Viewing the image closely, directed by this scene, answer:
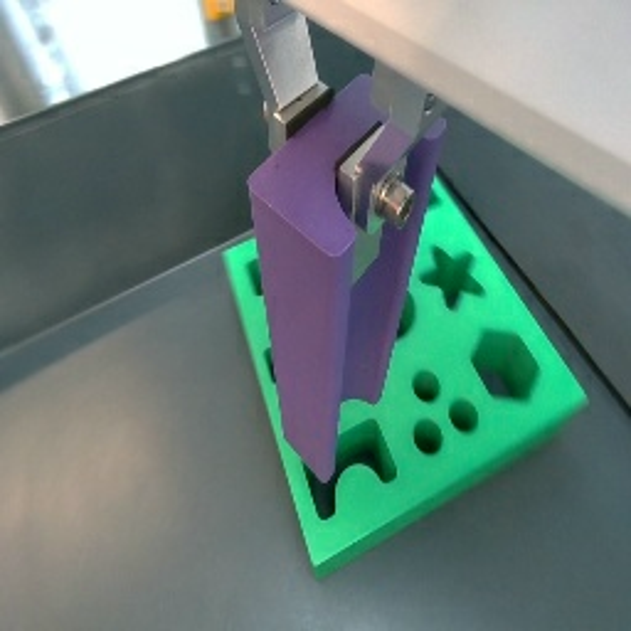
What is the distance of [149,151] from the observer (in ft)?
1.218

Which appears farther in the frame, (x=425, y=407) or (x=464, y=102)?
(x=425, y=407)

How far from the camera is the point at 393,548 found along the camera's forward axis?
0.974 feet

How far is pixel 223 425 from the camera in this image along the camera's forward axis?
34.8 cm

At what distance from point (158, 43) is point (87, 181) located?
0.400ft

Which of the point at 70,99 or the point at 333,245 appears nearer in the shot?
the point at 333,245

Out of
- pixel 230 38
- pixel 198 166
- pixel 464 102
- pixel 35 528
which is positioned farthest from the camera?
pixel 198 166

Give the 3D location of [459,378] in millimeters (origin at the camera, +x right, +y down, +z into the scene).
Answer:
(119, 37, 303)

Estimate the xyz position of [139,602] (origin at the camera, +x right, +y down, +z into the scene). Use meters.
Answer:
(-0.128, 0.163, 0.288)

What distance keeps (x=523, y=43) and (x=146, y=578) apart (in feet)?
1.111

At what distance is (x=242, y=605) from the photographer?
0.932 ft

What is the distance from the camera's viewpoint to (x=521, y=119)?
0.066 m

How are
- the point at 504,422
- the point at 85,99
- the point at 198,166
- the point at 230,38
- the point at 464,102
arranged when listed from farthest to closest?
the point at 198,166 → the point at 230,38 → the point at 85,99 → the point at 504,422 → the point at 464,102

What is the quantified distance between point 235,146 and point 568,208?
1.077 ft

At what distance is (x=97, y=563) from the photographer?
301mm

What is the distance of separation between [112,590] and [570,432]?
15.29 inches

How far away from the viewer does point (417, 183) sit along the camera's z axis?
137 millimetres

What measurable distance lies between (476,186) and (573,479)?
244mm

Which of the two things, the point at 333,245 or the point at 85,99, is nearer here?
the point at 333,245

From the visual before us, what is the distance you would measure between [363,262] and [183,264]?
0.345 metres

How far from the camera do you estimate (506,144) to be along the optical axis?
400 millimetres

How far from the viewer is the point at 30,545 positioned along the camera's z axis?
309 millimetres

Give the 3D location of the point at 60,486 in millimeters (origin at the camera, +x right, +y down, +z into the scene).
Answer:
(-214, 111, 329)
